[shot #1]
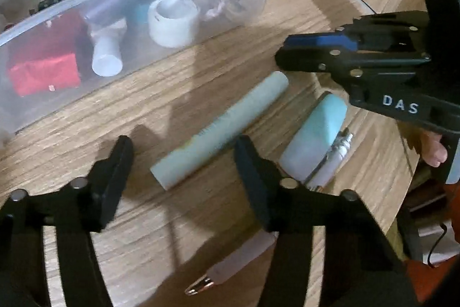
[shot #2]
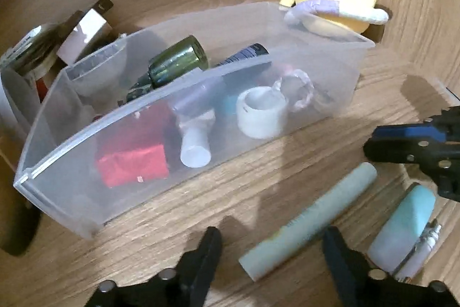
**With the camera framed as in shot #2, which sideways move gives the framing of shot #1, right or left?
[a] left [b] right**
[b] right

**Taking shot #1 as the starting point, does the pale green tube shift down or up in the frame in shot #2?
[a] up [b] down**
[b] down

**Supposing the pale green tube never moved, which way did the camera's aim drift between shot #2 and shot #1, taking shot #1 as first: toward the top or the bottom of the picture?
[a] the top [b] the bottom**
[a] the top

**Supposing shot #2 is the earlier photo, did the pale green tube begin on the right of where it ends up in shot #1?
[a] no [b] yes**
[b] yes

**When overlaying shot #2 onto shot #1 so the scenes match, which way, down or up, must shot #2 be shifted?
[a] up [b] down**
[a] up

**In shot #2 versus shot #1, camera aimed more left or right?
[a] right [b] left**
[b] left

